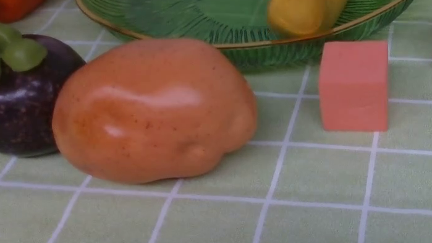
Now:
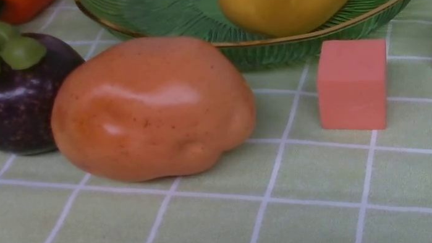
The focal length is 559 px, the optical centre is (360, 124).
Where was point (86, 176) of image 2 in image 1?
[87, 178]
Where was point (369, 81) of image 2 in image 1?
[371, 83]
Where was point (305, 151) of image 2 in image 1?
[307, 153]
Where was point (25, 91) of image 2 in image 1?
[25, 93]
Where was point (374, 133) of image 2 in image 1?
[376, 135]
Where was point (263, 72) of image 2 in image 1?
[264, 74]
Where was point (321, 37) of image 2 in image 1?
[322, 38]
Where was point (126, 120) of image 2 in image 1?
[127, 122]
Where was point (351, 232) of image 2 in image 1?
[354, 234]
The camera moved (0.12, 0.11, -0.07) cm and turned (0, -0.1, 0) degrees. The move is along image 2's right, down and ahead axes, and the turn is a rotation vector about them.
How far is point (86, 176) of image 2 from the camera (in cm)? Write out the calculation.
In image 1: (87, 178)
Lens distortion: small
With the camera's turn undone = (87, 178) rotated by (0, 0.1, 0) degrees = (88, 178)
Shift in x = 88 - 86 = 2 px, too small to triangulate
Estimated depth ≈ 29.1 cm
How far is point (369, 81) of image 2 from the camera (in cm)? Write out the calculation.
In image 1: (371, 83)
Lens distortion: small
With the camera's turn undone = (371, 83) rotated by (0, 0.1, 0) degrees = (372, 83)
Shift in x = 372 - 369 = 3 px, too small to triangulate
Estimated depth ≈ 27.7 cm
